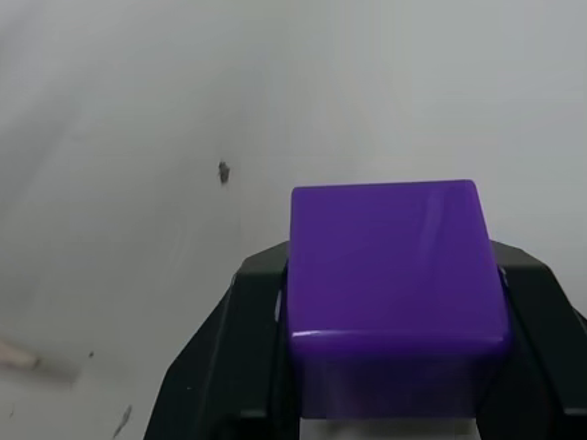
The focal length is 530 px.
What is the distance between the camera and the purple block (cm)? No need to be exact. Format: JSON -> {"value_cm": 7}
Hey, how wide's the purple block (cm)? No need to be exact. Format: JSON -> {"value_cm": 3}
